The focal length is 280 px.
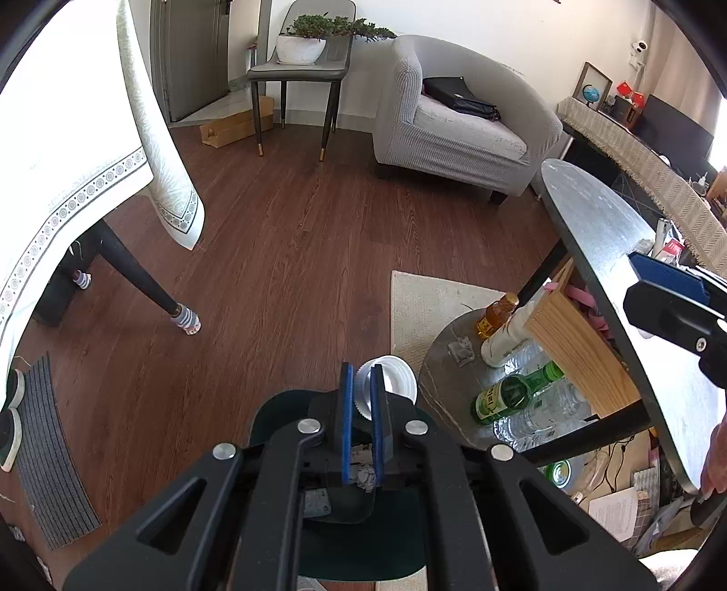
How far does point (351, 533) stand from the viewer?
0.390m

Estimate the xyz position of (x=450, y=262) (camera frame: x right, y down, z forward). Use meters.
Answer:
(0.292, -0.125, 0.873)

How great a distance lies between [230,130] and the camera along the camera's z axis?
3.724 feet

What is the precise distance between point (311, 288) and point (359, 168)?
2.304ft

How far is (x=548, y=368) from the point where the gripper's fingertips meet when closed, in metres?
0.308

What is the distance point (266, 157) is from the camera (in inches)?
44.15

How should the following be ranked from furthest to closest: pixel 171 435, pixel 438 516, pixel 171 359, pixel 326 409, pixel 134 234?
1. pixel 134 234
2. pixel 171 359
3. pixel 171 435
4. pixel 326 409
5. pixel 438 516

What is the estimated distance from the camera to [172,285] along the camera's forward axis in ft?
2.181

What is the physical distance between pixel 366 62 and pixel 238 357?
1.481 m

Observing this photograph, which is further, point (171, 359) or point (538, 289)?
point (171, 359)

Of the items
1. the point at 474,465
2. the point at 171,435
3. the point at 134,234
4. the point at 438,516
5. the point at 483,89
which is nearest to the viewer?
the point at 438,516

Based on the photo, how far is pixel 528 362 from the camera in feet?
1.359

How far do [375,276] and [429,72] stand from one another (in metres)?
1.070

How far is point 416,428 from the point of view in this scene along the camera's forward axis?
77 mm

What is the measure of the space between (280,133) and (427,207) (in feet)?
3.072

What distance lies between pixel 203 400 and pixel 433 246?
0.815 m

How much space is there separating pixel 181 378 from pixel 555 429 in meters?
0.742

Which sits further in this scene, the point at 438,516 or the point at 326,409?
the point at 326,409

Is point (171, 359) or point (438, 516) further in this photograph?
point (171, 359)

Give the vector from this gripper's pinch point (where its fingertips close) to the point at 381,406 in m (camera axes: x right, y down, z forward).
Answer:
(0.007, 0.001, -0.041)

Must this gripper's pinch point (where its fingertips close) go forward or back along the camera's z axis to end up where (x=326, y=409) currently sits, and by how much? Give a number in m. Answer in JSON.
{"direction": "back", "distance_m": 0.037}

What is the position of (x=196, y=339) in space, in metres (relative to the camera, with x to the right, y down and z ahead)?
(-0.400, 0.094, 0.593)

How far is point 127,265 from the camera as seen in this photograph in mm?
356

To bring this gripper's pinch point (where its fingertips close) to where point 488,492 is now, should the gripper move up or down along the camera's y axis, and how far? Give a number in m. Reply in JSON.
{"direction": "down", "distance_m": 0.018}

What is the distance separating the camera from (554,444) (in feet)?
0.707

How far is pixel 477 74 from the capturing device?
941 millimetres

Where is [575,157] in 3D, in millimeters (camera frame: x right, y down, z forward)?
(1198, -803, 1054)
